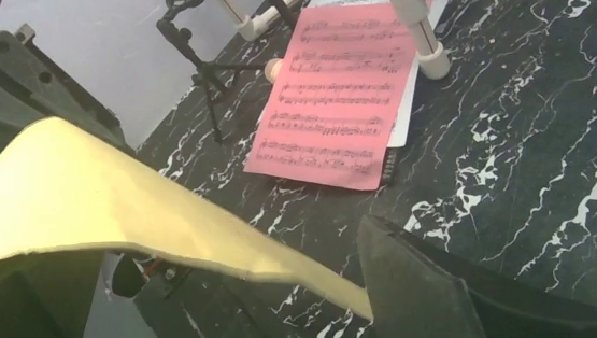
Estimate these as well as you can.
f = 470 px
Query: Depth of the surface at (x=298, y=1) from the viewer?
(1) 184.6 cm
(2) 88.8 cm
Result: 2
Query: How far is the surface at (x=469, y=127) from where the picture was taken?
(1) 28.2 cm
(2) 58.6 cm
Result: 2
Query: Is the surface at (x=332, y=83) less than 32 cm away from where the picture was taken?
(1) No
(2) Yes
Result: 1
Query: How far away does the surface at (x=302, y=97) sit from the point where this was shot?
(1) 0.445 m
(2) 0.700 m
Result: 2
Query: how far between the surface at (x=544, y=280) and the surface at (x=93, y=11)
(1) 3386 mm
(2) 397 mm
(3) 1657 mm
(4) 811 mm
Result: 4
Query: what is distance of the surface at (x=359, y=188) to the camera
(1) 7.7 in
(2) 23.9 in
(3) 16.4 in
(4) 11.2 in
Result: 2
